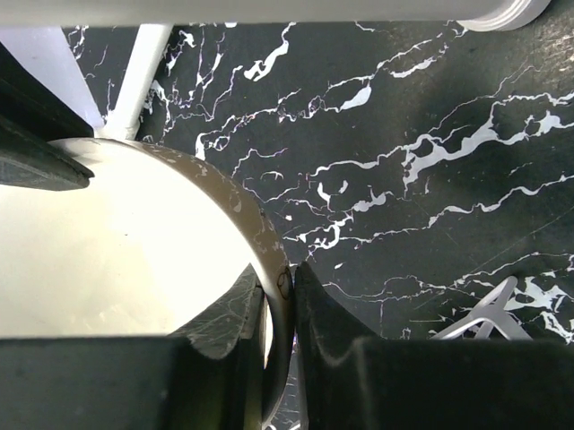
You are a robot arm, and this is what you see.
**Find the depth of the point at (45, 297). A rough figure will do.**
It's roughly 15 cm from the lens.

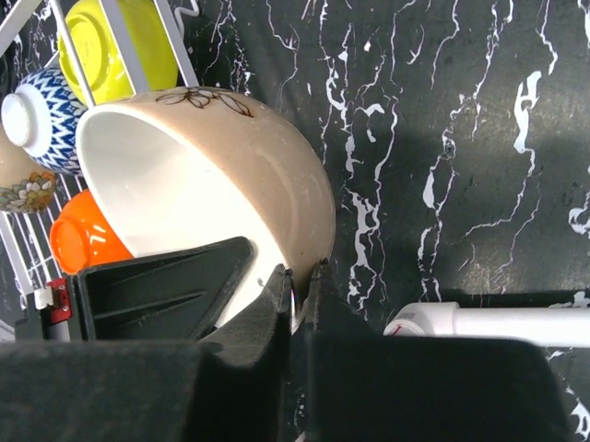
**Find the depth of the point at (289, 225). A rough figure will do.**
It's roughly 13 cm from the lens.

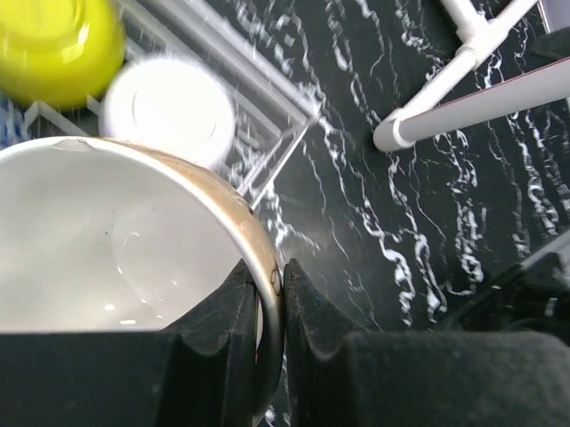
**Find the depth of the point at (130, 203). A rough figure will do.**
It's roughly 16 cm from the lens.

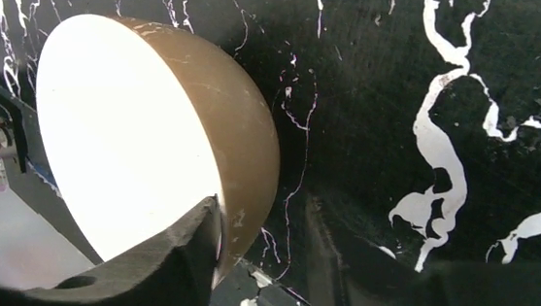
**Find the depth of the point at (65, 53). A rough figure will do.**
It's roughly 17 cm from the lens.

